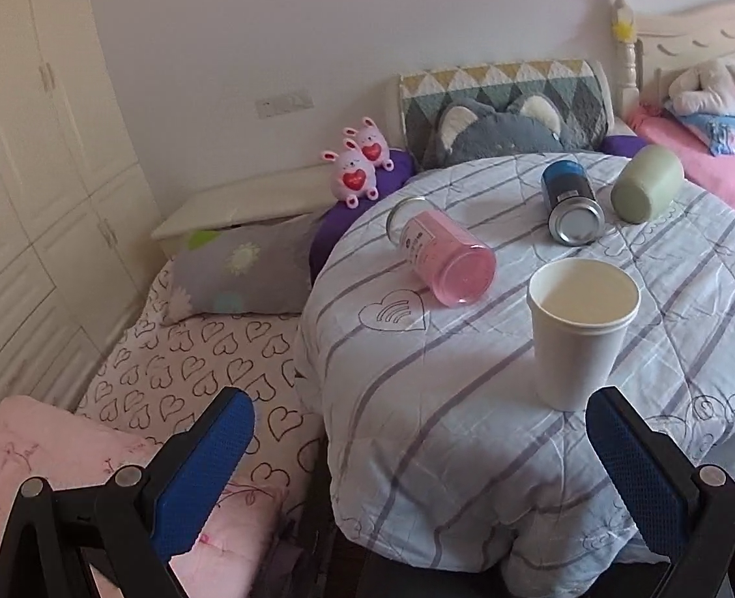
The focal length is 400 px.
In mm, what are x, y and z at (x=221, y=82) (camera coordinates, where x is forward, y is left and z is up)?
(1462, 651, 902)

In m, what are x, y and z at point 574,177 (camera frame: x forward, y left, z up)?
(0.405, -0.237, 0.140)

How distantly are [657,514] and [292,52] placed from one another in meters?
1.647

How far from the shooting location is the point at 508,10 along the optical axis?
41.06 inches

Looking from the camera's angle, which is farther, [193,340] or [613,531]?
[193,340]

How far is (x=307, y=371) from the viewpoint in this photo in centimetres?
52.0

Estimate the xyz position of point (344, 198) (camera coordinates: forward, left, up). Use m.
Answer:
(0.965, 0.059, 0.244)

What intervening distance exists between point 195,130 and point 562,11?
1.608 meters

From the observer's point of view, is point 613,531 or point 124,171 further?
point 124,171

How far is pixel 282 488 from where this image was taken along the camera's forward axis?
2.404 ft

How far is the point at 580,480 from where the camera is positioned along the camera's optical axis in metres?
0.230

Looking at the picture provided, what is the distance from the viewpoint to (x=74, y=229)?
1462mm

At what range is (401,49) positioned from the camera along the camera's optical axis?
123.7 centimetres

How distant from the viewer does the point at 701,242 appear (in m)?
0.337

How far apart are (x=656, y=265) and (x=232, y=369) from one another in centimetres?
99.7

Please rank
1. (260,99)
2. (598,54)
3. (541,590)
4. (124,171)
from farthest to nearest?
(124,171), (260,99), (598,54), (541,590)

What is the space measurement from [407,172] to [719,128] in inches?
39.11

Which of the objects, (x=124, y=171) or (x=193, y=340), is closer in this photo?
(x=193, y=340)

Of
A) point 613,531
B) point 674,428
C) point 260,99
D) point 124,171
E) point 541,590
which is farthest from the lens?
point 124,171

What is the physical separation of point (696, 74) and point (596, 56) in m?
0.380

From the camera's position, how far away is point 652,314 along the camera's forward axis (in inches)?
11.43

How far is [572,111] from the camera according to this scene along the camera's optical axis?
102.4cm

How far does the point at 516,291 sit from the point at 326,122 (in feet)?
4.449
